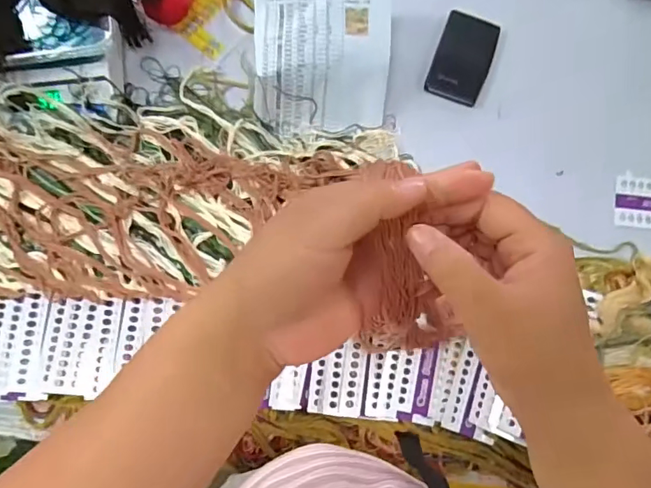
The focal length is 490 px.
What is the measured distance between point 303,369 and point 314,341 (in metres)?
0.432

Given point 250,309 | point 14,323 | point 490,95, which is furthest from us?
point 490,95

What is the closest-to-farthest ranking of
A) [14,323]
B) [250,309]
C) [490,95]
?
1. [250,309]
2. [14,323]
3. [490,95]

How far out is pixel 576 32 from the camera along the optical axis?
81.6cm

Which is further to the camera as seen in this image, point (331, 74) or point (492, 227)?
point (331, 74)

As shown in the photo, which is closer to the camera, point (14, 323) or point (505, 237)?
point (505, 237)

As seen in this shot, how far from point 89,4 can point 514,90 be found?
666 millimetres

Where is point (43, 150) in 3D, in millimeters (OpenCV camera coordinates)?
(-433, -140, 797)

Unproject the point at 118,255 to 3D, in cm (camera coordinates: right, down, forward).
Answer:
(-30.0, 2.0, 73.0)

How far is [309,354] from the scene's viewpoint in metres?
0.253

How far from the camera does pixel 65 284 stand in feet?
2.367

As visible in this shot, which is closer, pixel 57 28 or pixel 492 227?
pixel 492 227

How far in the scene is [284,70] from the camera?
752mm

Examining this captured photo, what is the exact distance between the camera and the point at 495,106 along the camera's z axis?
2.644 ft

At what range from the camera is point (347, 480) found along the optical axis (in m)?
0.390

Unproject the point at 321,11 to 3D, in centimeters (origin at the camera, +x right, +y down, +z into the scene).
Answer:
(-0.3, -34.4, 76.1)

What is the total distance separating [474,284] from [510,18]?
76.0 cm

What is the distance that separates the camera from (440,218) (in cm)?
25.5

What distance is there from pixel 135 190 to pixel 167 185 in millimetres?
49

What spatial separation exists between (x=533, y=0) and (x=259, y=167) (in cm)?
54.1

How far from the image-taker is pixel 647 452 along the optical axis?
0.229m

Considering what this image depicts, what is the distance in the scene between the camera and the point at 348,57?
75.8 cm

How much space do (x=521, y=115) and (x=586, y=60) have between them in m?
0.139
